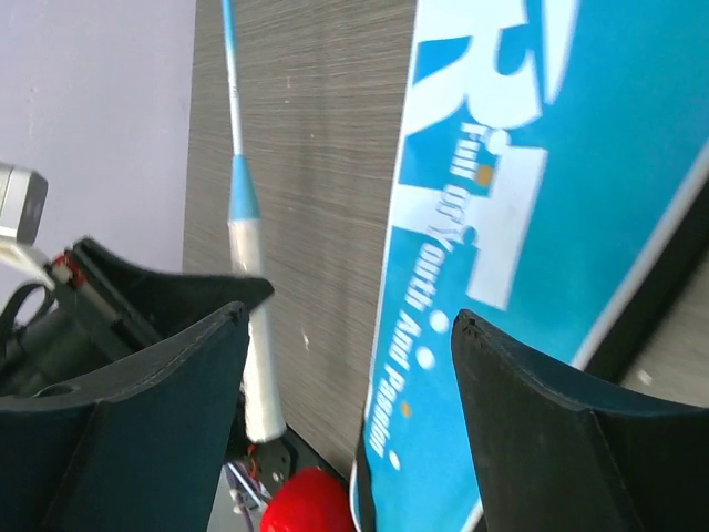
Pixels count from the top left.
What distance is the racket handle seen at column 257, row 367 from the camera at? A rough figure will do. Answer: About 31 centimetres
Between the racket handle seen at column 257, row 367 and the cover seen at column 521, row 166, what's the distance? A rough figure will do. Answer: About 22 centimetres
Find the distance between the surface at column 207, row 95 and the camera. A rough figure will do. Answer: About 55 centimetres
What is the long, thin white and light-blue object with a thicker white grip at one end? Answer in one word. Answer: Racket
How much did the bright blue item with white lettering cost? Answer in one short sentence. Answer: I can't tell its price from the photo.
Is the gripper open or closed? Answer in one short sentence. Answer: The gripper is open.
